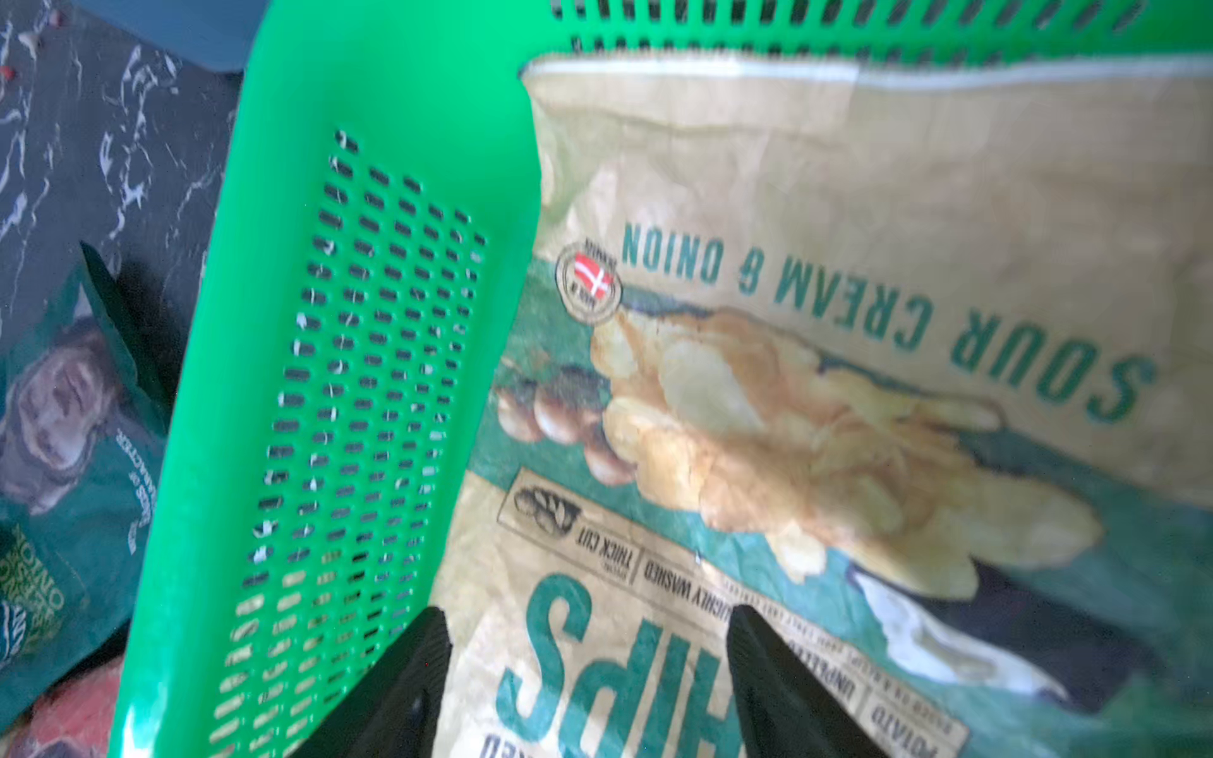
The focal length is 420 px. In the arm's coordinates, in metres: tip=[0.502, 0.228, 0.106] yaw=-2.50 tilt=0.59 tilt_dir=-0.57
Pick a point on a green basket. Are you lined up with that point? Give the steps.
Green basket: pixel (373, 240)
Spot straight below the gripper: (628, 549)
Gap right in the image ≈ -0.080 m
Gap up in the image ≈ 0.098 m
Image right, in the arm's axes = (cos(yaw), sin(yaw)) = (cos(-2.50), sin(-2.50)) = (-0.801, -0.598)
Image up, in the arm's axes = (-sin(yaw), cos(yaw)) = (0.598, -0.801)
Move = gap right · image right + gap up · image up = -0.080 · (-0.801, -0.598) + 0.098 · (0.598, -0.801) = (0.123, -0.031) m
New position = tip + move = (0.502, 0.228) + (0.123, -0.031) = (0.625, 0.197) m
Distance to move = √(0.123² + (-0.031)²) = 0.127 m
Lined up (within 0.02 m)? 0.127 ≥ 0.02, so no
